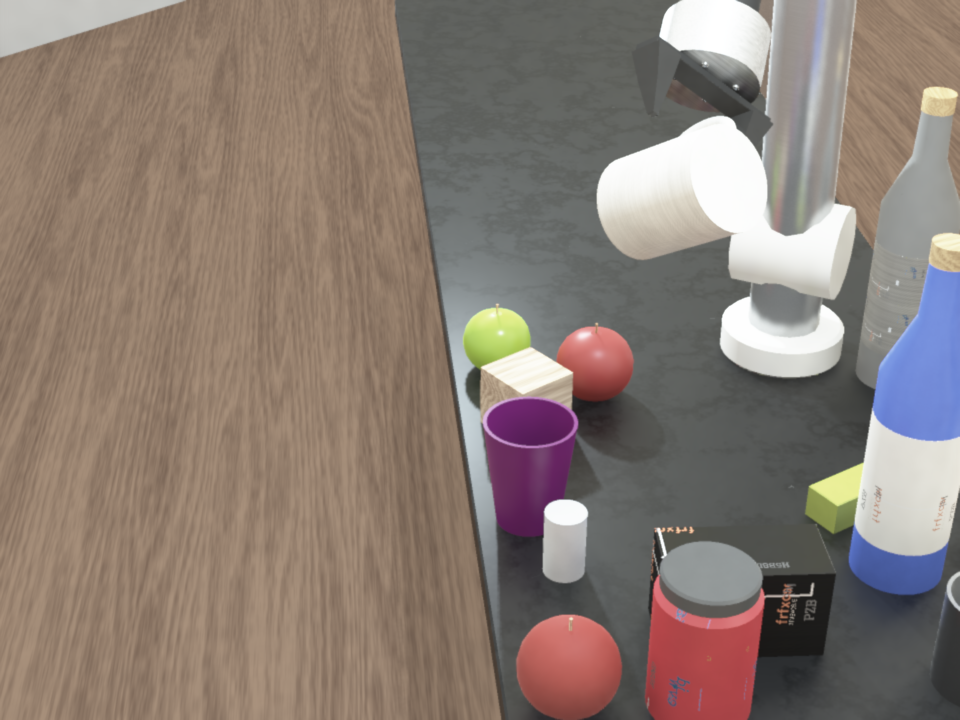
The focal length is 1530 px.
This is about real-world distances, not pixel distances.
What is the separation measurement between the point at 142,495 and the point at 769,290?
131.1 centimetres

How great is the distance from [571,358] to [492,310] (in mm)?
110

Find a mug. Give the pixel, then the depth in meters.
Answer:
(683,191), 1.060 meters

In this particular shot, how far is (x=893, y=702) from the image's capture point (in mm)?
1139

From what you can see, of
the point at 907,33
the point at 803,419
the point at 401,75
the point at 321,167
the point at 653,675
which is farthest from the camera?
the point at 907,33

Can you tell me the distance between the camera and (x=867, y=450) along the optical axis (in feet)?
4.02

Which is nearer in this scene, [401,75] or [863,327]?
[863,327]

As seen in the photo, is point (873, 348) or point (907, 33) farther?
point (907, 33)

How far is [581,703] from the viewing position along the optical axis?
108.6 centimetres

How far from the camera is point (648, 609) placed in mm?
1228

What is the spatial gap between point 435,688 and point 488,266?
66.2cm

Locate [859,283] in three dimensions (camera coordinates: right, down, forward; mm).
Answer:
(429, -86, 1724)

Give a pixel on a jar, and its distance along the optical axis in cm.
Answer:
(704,634), 104.9 cm

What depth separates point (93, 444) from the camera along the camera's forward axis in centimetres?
262.0

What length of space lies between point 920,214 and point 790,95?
0.546ft

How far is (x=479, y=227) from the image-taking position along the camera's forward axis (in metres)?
1.84

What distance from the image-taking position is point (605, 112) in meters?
2.18

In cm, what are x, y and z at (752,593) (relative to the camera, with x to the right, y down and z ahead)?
(18.7, 16.1, 105.0)

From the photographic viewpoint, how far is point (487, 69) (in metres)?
2.33
